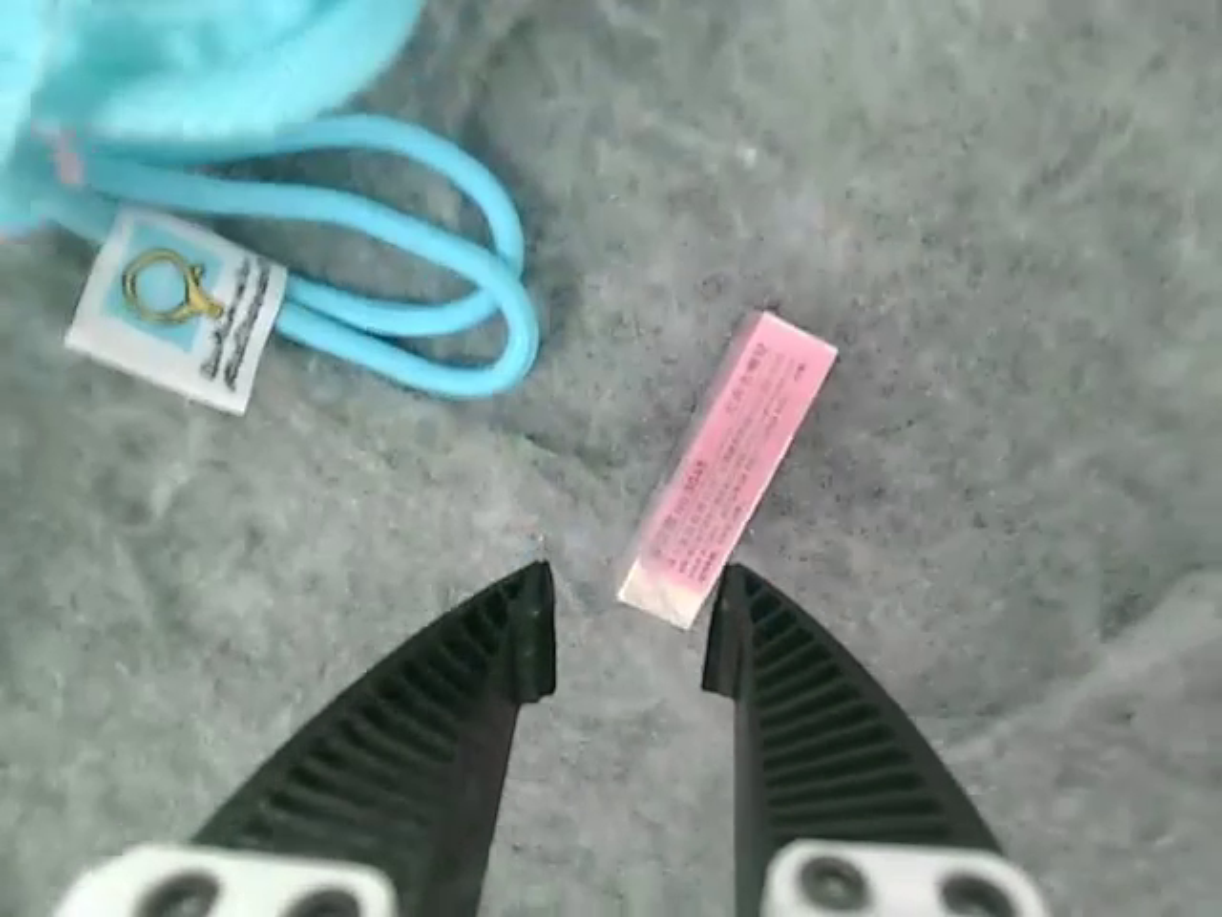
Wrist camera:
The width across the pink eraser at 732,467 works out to 1.7cm.
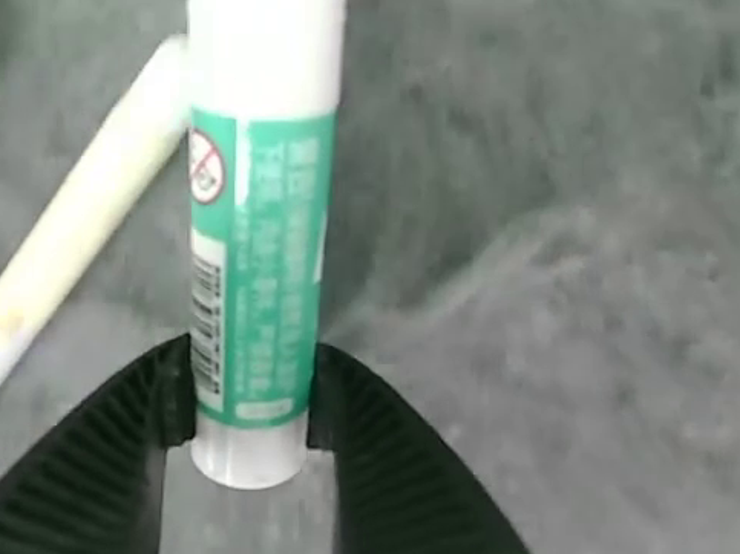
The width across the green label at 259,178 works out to 2.0cm.
